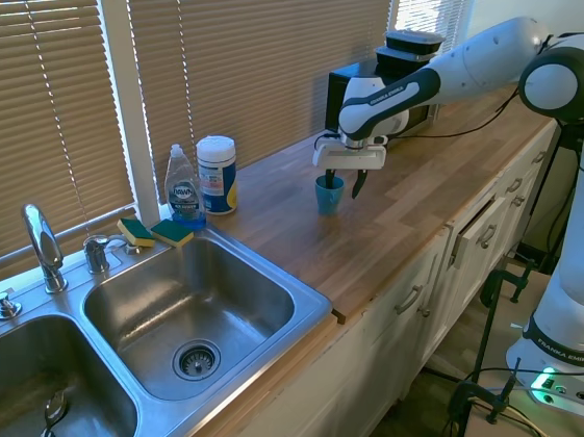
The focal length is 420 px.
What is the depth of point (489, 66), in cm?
73.2
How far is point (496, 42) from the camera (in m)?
0.716
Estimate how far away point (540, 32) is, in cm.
68.8
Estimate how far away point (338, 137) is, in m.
1.106
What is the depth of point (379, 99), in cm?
88.2
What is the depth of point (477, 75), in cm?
75.5
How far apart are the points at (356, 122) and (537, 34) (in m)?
0.355
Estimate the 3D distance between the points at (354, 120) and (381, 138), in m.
0.201
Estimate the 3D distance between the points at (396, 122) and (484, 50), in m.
0.267
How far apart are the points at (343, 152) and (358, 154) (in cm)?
4.5
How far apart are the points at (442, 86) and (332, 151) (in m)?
0.363
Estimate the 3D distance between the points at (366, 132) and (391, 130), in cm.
8.9
